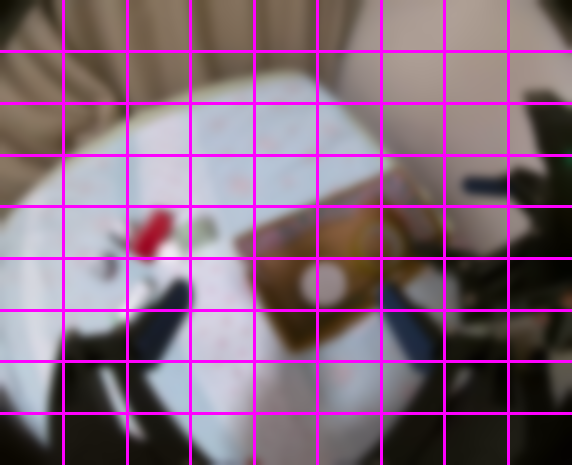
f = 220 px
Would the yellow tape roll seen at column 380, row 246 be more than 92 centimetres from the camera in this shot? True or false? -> False
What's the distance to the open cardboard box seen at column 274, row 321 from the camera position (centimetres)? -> 27.4
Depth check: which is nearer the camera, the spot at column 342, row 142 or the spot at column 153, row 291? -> spot at column 153, row 291
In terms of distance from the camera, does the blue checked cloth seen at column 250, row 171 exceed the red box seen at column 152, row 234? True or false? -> True
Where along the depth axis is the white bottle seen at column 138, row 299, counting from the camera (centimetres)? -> 32.8
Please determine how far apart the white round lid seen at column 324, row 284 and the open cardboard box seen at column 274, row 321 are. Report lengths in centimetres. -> 9.8
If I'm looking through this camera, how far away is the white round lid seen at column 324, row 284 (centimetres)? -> 32.7
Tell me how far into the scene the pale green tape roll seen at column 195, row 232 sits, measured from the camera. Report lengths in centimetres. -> 36.1
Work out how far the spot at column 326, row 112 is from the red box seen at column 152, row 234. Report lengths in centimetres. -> 54.5
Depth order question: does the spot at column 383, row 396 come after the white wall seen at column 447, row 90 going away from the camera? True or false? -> False
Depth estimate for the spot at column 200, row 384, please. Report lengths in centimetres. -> 29.6
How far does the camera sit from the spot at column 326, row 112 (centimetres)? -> 57.0
